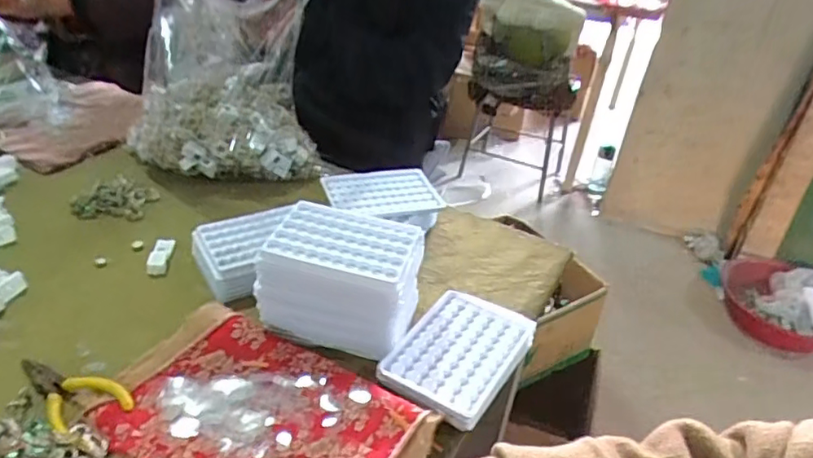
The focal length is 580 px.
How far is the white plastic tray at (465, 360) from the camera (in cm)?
51.3
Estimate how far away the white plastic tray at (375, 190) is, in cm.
69.0
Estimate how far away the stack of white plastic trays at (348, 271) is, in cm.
52.9
